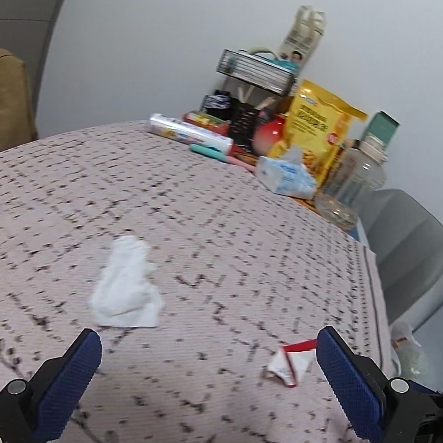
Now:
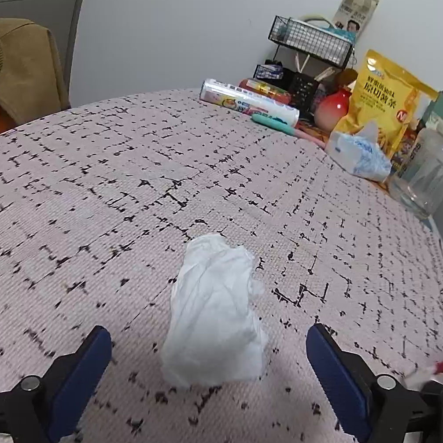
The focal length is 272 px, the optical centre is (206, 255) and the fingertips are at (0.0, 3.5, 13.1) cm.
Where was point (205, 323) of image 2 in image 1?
[115, 286]
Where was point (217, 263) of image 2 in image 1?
[125, 250]
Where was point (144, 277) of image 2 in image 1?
[85, 264]
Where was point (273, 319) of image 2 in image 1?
[172, 295]
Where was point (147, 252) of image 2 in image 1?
[89, 250]
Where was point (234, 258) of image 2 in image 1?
[135, 247]
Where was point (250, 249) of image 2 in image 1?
[162, 248]
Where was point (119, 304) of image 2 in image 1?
[69, 280]
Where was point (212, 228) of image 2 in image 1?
[136, 235]
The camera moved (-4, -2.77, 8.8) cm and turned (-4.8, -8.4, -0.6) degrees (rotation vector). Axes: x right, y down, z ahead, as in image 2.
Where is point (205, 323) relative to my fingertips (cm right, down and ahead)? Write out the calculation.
Match in image 1: (115, 286)
Lens distortion: small
With the camera's turn undone = (115, 286) rotated by (4.8, 8.4, 0.6) degrees = (158, 262)
Disparity in y = 262 − 323 = -61 px
Pixels from centre = 262 − 255 = 7 px
Depth = (focal length × move down − pixels from centre × move ahead) / disparity = (272 × (-2.77) − 7 × 8.8) / (-61) = (-753.44 − 61.6) / (-61) = -815.04 / (-61) = 13.4 cm
Right of the camera = (x − centre x) × depth / focal length = (205 − 206) × 13.4 / 272 = 0.0 cm
Down from the camera = (y − centre y) × depth / focal length = (323 − 255) × 13.4 / 272 = 3.4 cm
Offset = (right, down, depth) − fingertips = (0.0, 3.4, 13.4) − (0.0, 3.5, 13.1) = (0.0, -0.1, 0.3) cm
Would the fingertips close on that exact spot? yes
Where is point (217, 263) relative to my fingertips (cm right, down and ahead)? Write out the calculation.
Match in image 1: (125, 250)
Lens distortion: too large to triangulate
Depth ≈ 13.8 cm
Right of the camera = (x − centre x) × depth / focal length = (217 − 206) × 13.8 / 272 = 0.6 cm
Down from the camera = (y − centre y) × depth / focal length = (263 − 255) × 13.8 / 272 = 0.4 cm
Offset = (right, down, depth) − fingertips = (0.6, 0.4, 13.8) − (0.0, 3.5, 13.1) = (0.6, -3.1, 0.7) cm
Would the fingertips close on that exact spot? no
